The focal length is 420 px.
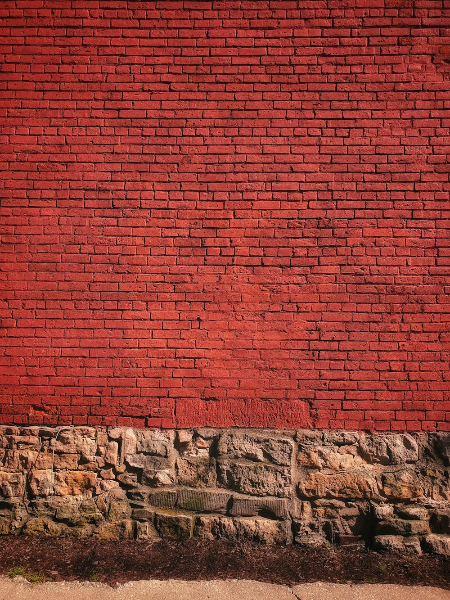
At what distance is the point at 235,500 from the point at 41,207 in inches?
118

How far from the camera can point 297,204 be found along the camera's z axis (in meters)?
3.62

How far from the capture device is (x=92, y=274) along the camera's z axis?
364 centimetres

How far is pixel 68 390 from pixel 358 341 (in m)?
2.49

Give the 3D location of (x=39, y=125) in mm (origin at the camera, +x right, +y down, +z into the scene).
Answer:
(-1627, -1530, 3711)

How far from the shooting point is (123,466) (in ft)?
11.6

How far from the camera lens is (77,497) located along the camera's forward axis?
11.6 feet

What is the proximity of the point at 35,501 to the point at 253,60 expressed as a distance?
4.19 metres

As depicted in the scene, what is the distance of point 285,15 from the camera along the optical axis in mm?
3666

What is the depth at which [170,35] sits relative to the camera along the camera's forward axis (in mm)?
3691

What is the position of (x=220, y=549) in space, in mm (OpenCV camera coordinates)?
(-34, 1985, 3363)

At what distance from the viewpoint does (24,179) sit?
12.1ft

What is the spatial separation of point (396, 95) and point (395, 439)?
9.58ft

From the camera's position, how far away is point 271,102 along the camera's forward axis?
365 cm

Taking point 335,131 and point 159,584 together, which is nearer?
point 159,584

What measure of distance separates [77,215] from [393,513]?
3646 millimetres

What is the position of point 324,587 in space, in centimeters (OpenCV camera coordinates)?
(72, 207, 304)

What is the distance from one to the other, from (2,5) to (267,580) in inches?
206

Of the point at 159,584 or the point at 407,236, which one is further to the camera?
the point at 407,236

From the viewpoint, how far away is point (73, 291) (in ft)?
11.9
